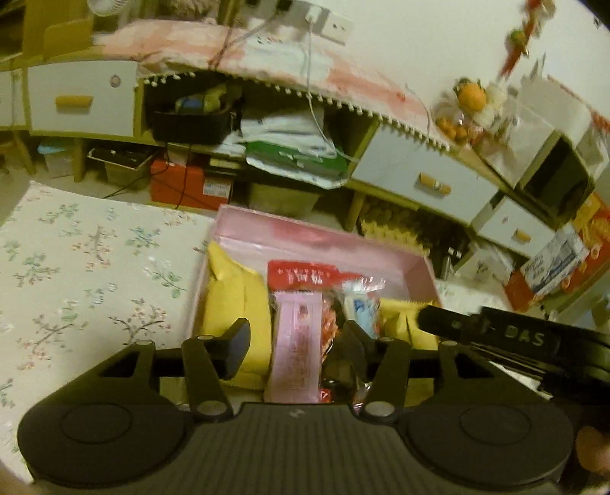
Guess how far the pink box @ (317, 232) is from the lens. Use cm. 30.9 cm
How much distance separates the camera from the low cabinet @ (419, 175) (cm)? 68.6 cm
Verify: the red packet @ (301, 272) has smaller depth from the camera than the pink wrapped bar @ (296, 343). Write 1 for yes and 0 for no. 0
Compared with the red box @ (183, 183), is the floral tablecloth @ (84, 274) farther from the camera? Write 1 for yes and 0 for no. 0
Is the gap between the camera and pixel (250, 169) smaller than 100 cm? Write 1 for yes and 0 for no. 1
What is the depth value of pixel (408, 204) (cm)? 77.0 cm
